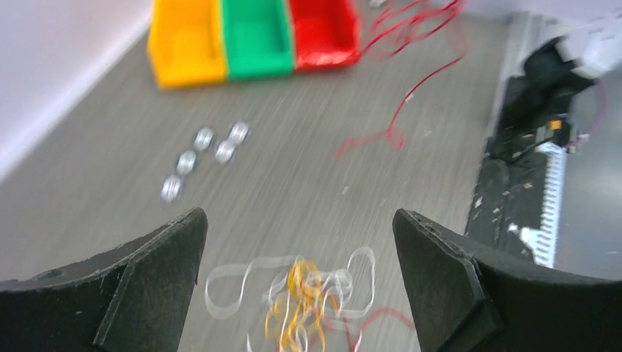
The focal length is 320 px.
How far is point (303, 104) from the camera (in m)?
0.58
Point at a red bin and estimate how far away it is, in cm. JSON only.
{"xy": [327, 23], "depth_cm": 66.8}
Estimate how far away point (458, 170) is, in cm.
52.5
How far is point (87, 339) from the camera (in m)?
0.07
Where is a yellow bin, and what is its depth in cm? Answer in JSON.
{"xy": [184, 45], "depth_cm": 63.4}
